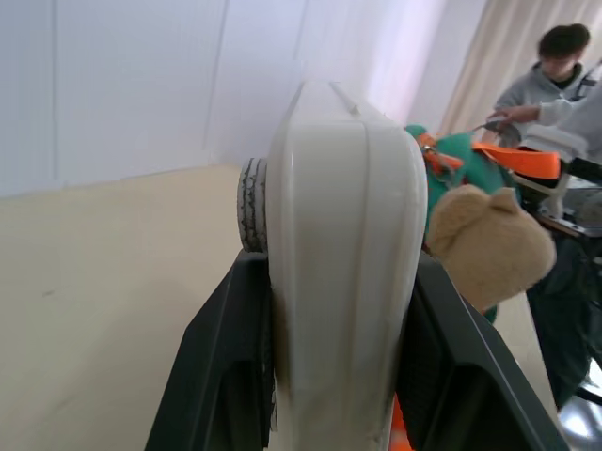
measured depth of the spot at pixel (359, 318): 0.07 metres
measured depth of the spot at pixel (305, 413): 0.08 metres
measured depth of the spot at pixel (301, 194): 0.06 metres
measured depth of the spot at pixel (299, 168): 0.06 metres
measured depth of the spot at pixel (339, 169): 0.06 metres
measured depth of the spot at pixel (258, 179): 0.08 metres
